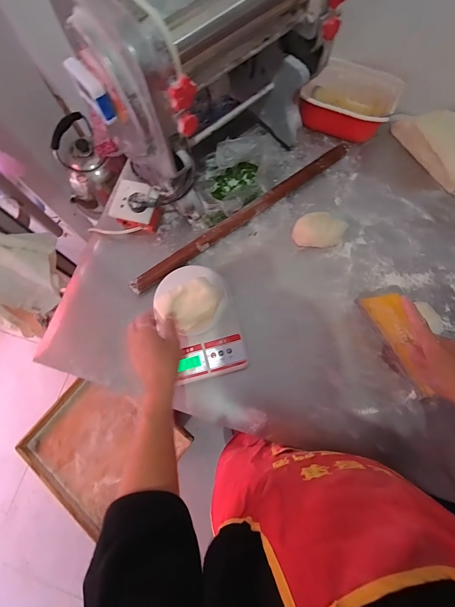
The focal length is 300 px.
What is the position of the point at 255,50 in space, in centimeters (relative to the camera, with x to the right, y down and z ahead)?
(4.2, -37.5, 43.7)

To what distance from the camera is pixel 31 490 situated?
4.013 feet

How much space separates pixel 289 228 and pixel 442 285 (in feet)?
1.069

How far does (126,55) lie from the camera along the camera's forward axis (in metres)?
0.332

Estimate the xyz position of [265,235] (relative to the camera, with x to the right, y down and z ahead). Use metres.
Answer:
(0.082, -0.147, 0.635)

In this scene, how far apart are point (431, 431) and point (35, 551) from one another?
59.41 inches

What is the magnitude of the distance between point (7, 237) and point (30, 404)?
1.144m

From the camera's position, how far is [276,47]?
1.770 ft

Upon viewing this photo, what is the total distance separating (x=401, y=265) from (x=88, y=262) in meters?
0.656

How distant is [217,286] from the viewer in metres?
0.567

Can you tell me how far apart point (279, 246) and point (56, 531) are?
1449 millimetres

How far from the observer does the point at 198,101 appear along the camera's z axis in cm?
55.1

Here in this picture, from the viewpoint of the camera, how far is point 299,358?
0.557 meters

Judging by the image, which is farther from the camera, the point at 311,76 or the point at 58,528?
the point at 58,528

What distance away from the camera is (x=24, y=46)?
838mm

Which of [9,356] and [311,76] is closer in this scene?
[311,76]

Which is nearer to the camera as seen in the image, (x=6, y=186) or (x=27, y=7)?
(x=6, y=186)

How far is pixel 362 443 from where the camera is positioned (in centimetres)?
51.1

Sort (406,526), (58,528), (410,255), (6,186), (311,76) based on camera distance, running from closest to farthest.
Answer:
(406,526) → (311,76) → (410,255) → (6,186) → (58,528)

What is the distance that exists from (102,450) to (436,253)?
101.8 cm

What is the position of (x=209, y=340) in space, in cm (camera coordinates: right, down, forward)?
(-3.4, 6.9, 54.9)

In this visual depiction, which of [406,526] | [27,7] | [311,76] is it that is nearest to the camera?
[406,526]

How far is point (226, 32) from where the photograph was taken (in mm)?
389
